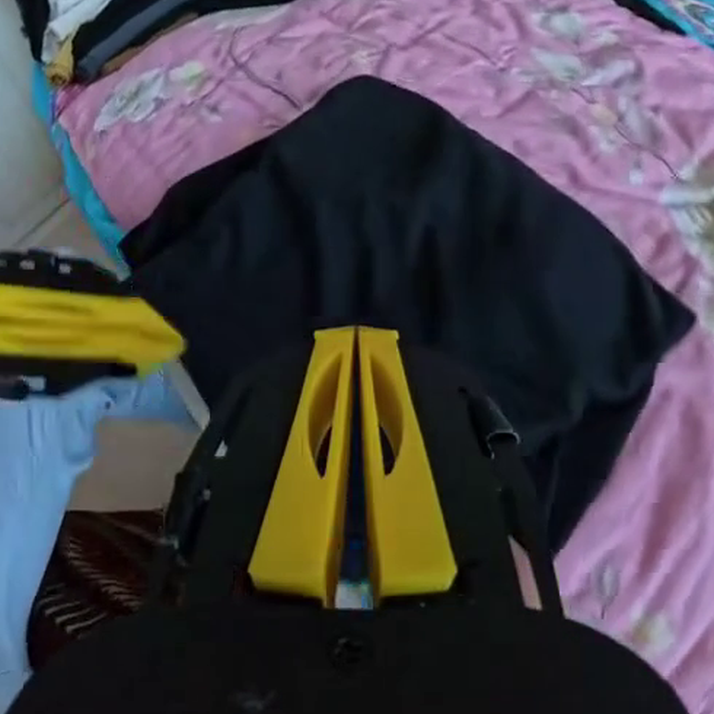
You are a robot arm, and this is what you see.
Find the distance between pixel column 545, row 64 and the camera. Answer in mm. 366 mm
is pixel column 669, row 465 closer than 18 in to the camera yes
